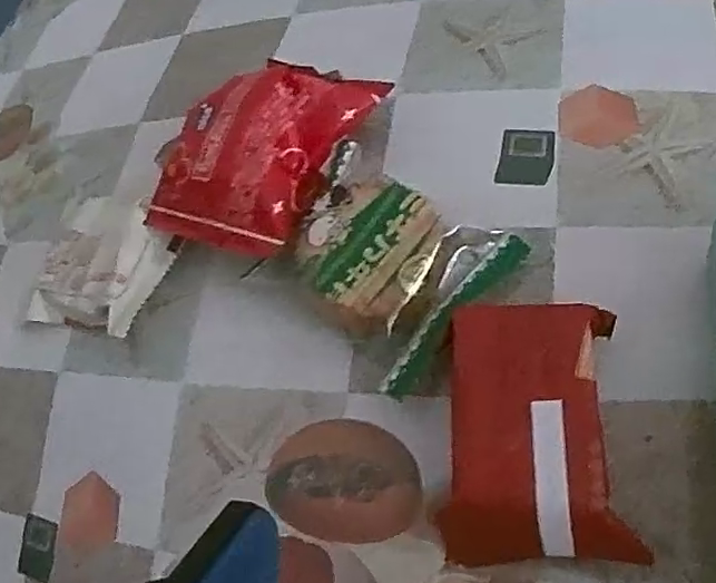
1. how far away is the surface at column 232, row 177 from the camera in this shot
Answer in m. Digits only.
0.232
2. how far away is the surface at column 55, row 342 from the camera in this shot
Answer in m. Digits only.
0.275
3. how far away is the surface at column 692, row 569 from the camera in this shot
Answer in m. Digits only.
0.164
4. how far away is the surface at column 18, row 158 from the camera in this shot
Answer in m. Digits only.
0.341
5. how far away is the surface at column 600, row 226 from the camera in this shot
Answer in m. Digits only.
0.218
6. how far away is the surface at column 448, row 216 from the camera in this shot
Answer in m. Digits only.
0.239
